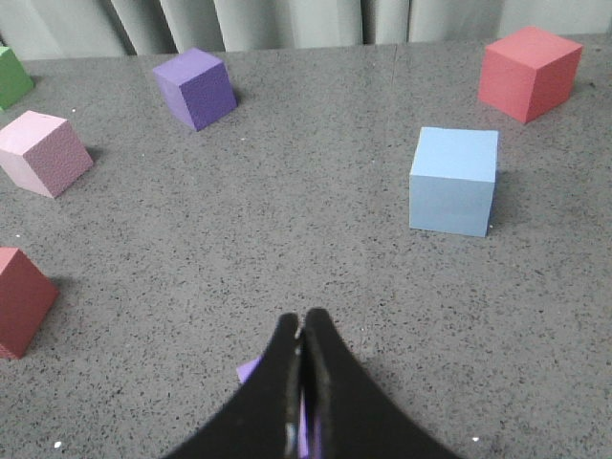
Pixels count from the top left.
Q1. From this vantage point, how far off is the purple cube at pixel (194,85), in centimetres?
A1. 50.9 cm

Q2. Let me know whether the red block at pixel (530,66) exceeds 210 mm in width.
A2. No

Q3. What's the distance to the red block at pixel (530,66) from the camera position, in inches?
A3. 16.8 in

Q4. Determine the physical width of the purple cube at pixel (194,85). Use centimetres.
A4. 7.8 cm

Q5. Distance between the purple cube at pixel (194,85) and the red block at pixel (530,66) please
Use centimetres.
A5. 33.1 cm

